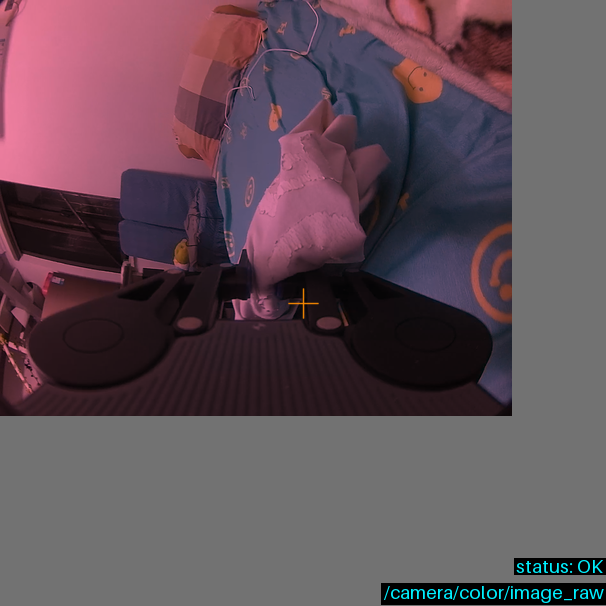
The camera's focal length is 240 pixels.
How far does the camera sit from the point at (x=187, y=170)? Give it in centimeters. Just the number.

148.9

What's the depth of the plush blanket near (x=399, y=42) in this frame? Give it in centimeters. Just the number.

16.5

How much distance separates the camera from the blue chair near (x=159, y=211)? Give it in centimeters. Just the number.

148.6

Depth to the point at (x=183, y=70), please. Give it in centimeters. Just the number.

110.4

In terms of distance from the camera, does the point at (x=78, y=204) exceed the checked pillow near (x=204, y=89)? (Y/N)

Y

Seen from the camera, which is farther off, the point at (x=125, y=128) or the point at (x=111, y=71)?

point at (x=125, y=128)

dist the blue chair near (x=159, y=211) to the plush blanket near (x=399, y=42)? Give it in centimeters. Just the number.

156.4

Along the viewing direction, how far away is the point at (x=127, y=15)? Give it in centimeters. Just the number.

83.0

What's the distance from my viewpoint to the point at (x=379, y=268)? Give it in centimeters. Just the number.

19.9

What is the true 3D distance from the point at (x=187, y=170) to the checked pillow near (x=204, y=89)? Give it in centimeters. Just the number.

64.2

